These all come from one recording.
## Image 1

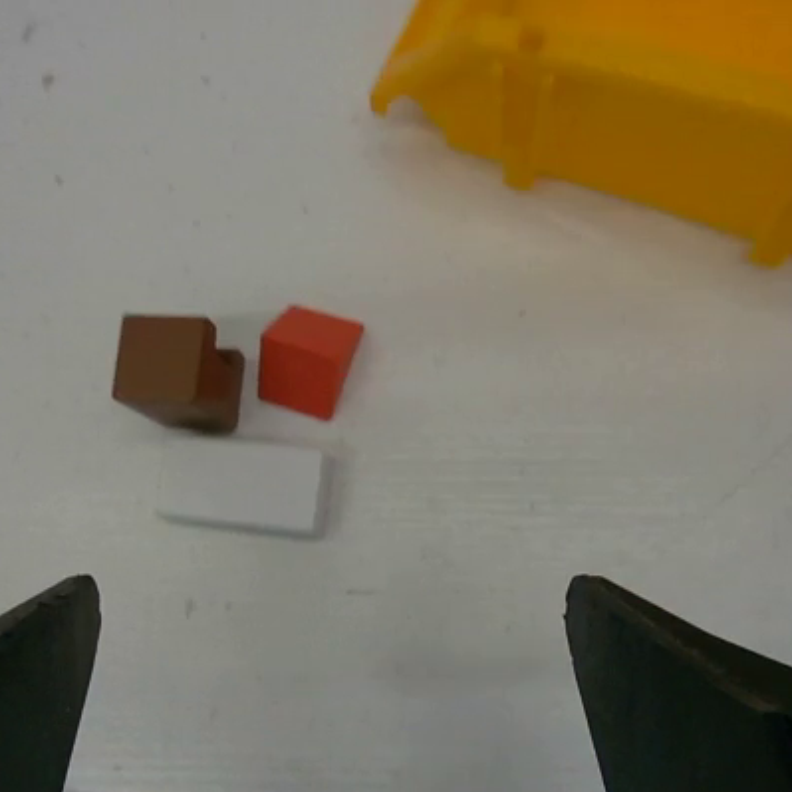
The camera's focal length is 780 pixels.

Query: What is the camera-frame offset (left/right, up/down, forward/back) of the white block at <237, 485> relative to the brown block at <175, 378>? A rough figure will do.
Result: 2cm right; 3cm down; 3cm forward
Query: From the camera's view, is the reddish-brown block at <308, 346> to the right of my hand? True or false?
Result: false
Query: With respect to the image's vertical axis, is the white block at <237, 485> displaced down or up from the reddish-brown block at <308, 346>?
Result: down
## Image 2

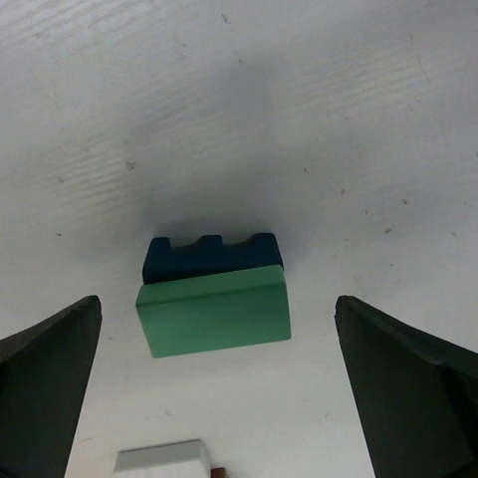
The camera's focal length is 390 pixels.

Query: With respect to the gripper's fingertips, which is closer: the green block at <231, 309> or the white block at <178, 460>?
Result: the green block
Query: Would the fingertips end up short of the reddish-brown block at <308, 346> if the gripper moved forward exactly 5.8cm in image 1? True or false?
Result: true
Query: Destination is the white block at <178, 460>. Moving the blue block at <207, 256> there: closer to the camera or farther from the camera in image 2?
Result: farther
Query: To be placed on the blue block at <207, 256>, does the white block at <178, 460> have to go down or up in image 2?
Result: up
